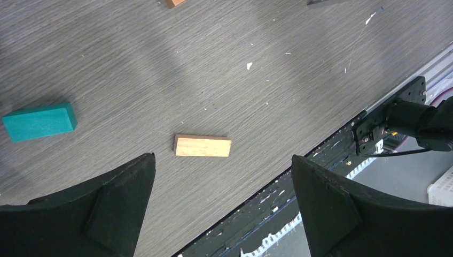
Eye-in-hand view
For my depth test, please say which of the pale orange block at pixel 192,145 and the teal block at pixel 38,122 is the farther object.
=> pale orange block
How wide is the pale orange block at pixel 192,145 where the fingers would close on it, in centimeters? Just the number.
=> 2.7
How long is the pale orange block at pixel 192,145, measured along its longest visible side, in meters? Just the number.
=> 0.076
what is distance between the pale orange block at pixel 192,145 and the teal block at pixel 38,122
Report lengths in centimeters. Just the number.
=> 15.8
